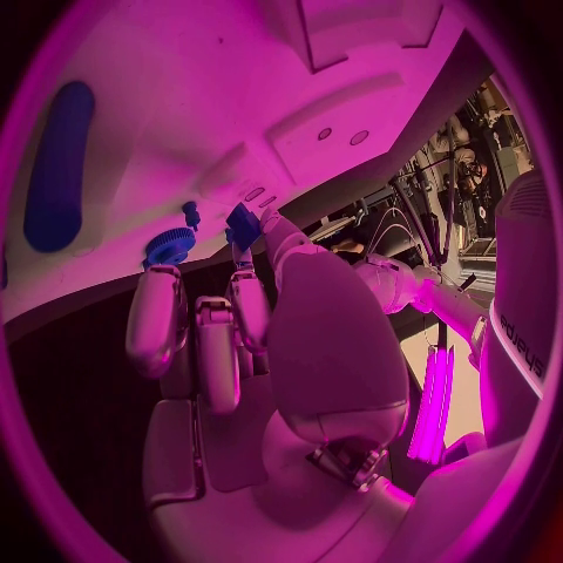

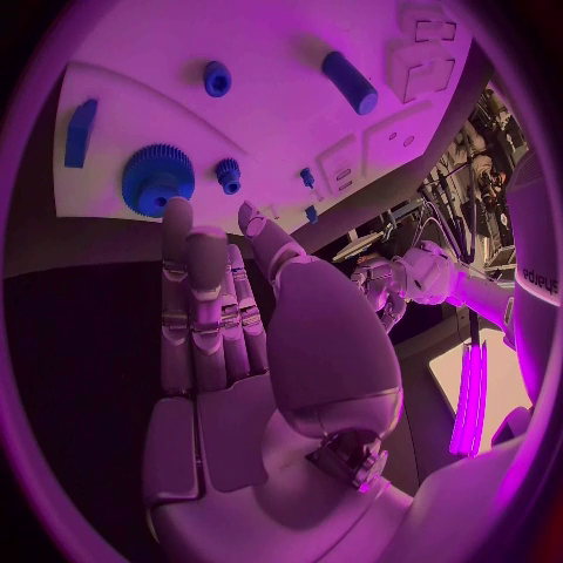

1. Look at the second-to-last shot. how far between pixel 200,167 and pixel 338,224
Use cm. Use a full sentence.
distance from pixel 200,167 to pixel 338,224 is roughly 147.2 centimeters
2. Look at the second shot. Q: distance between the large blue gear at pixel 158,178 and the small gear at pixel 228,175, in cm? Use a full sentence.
The actual distance between the large blue gear at pixel 158,178 and the small gear at pixel 228,175 is close to 5.6 centimeters.
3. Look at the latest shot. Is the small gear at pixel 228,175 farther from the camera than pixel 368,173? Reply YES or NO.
NO
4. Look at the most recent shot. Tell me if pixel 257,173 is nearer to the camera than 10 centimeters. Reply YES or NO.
NO
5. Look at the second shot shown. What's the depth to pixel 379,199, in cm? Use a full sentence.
Seen from the camera, pixel 379,199 lies at a depth of 38.8 centimeters.
